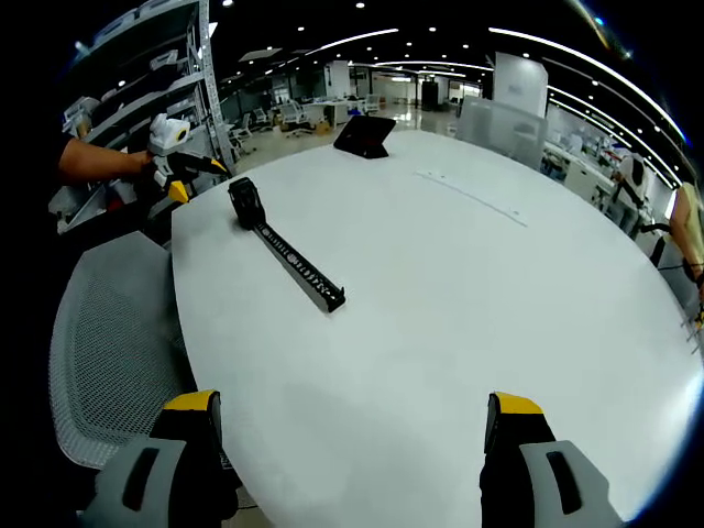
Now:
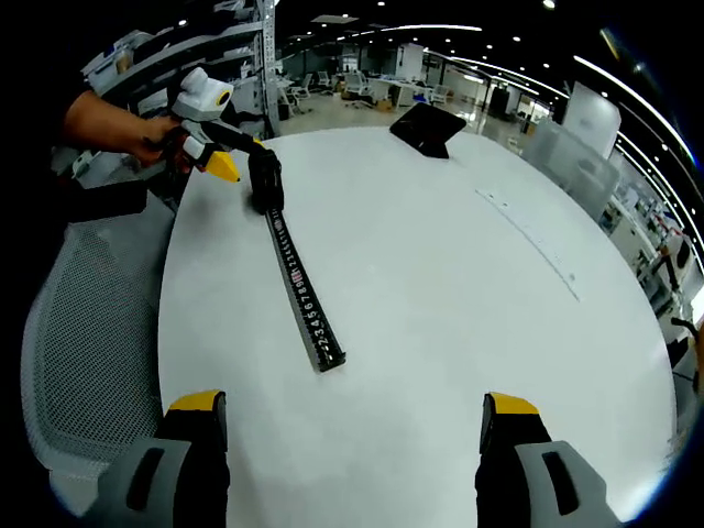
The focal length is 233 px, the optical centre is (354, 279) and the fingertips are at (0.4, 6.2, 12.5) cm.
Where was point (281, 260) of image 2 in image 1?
[279, 255]
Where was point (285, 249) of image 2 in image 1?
[279, 247]
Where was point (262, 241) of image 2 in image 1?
[255, 249]
